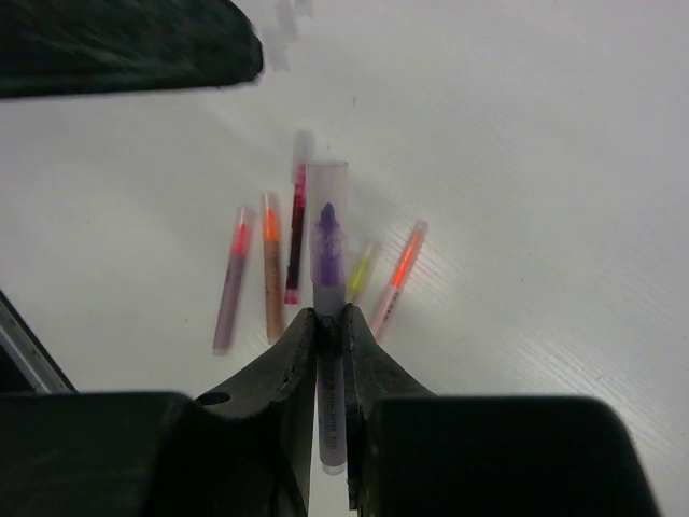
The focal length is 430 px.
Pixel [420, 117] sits 0.33 m from the camera.
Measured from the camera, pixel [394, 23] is 0.35 m away.
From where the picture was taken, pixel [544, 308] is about 0.28 m away.
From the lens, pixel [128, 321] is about 0.35 m away.
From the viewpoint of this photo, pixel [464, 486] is 0.03 m away.
